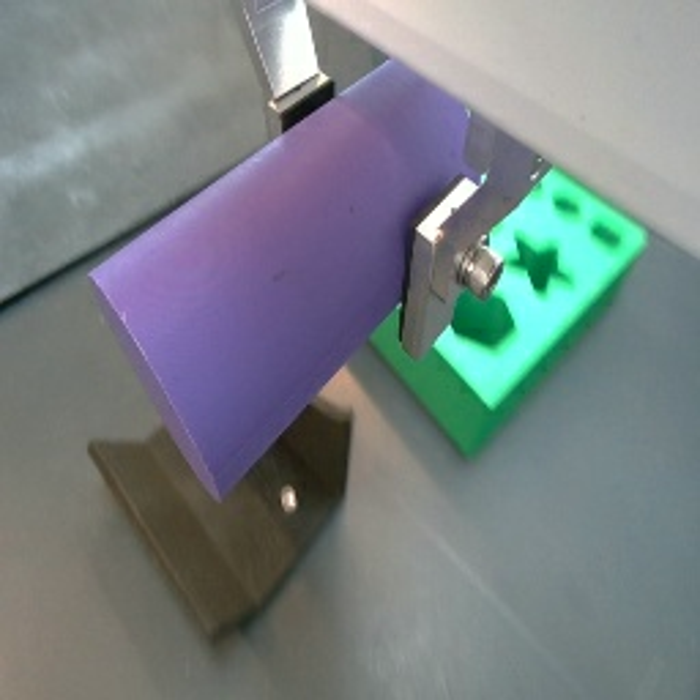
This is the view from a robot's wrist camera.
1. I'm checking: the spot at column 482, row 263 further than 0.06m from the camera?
yes
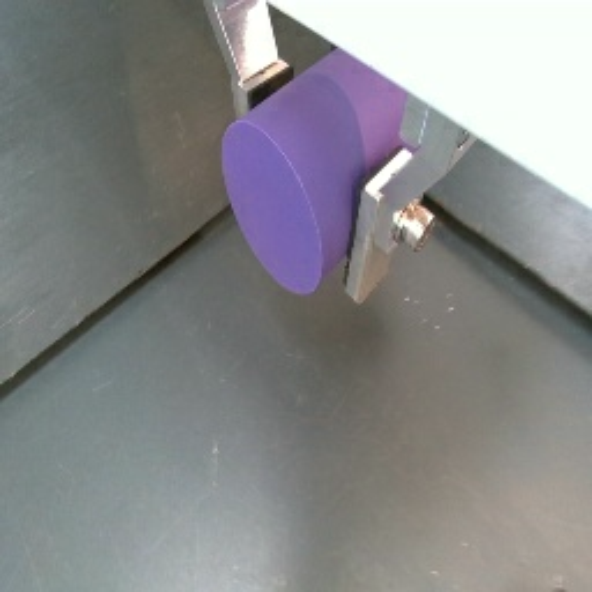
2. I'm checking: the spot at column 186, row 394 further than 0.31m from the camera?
no
